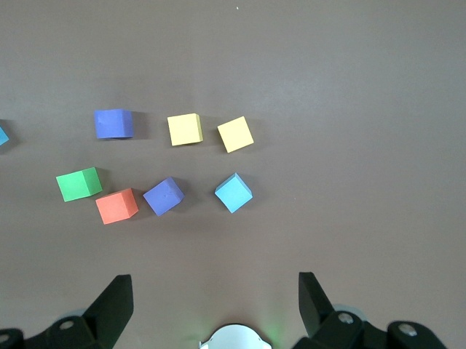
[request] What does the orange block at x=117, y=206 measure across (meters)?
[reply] 0.078
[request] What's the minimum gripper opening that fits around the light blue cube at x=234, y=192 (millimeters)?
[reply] 63
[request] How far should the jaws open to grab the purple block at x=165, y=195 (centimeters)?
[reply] 7.2
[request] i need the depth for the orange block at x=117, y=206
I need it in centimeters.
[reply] 62.7
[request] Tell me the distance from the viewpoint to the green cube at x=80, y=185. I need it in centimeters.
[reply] 61.6
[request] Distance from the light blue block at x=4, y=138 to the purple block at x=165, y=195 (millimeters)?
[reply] 404
